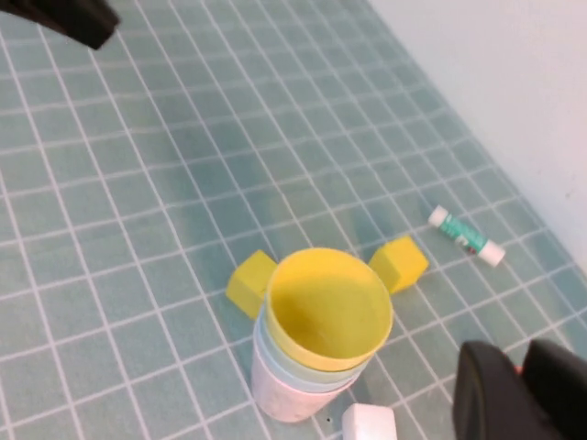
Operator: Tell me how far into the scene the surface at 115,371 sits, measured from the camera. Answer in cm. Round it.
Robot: It's 40 centimeters away.
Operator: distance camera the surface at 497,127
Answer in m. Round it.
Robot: 0.64 meters, roughly.
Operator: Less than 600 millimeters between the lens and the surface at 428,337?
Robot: Yes
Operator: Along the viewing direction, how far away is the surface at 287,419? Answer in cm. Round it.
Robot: Maybe 40 centimeters.
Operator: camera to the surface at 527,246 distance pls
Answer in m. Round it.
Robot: 0.58 meters from the camera.
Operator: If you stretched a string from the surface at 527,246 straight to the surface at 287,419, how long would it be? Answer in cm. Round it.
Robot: It's about 33 centimeters.
